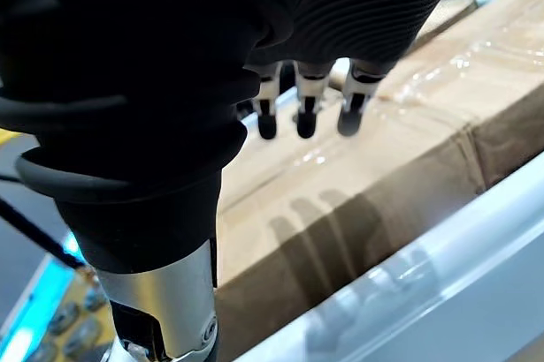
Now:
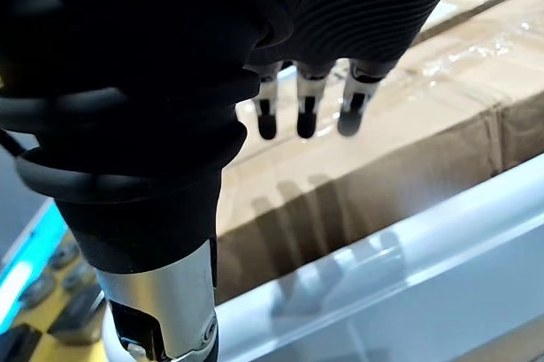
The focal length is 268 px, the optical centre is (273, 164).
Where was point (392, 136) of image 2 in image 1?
[372, 167]
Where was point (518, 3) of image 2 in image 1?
[476, 20]
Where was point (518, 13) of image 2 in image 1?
[477, 30]
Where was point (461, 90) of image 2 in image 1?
[431, 114]
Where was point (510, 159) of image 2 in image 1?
[492, 173]
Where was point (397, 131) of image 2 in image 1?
[376, 161]
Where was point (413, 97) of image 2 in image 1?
[387, 125]
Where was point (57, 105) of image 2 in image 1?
on the gripper
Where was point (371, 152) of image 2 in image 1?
[353, 186]
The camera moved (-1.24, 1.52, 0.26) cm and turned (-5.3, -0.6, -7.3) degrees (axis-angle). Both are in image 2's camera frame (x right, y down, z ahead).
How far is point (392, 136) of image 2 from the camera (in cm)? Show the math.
Same point in image 1: (372, 167)
Lens distortion: small
Without the rotation = (372, 167) rotated by (5.3, 0.6, 7.3) degrees = (376, 155)
Parallax in y = 155 - 136 = 19 px
Pixels from centre = 155 - 164 = -9 px
Depth = (focal length × move down - pixels from centre × move ahead) / parallax = (268 × 1.52 - (-9) × 0.26) / 19 = (407.36 - (-2.34)) / 19 = 409.7 / 19 = 21.6 cm
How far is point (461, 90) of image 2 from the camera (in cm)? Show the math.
Same point in image 1: (431, 114)
Lens distortion: small
Without the rotation = (431, 114) rotated by (5.3, 0.6, 7.3) degrees = (445, 109)
Parallax in y = 109 - 90 = 19 px
Pixels from centre = 109 - 164 = -55 px
Depth = (focal length × move down - pixels from centre × move ahead) / parallax = (268 × 1.52 - (-55) × 0.26) / 19 = (407.36 - (-14.3)) / 19 = 421.66 / 19 = 22.2 cm
